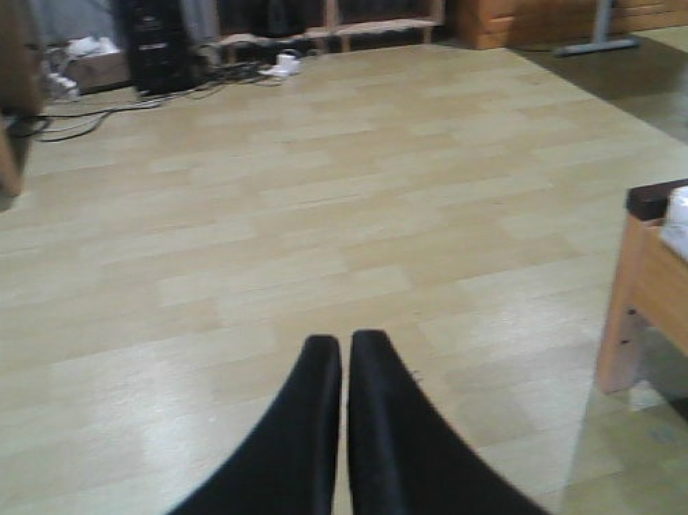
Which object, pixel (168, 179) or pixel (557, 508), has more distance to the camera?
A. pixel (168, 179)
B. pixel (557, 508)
A

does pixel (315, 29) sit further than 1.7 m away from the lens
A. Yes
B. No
A

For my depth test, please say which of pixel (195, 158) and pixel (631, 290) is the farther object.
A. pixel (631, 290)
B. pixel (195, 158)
B

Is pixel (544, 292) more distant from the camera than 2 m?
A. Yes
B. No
B

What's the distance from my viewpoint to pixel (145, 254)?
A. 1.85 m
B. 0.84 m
A

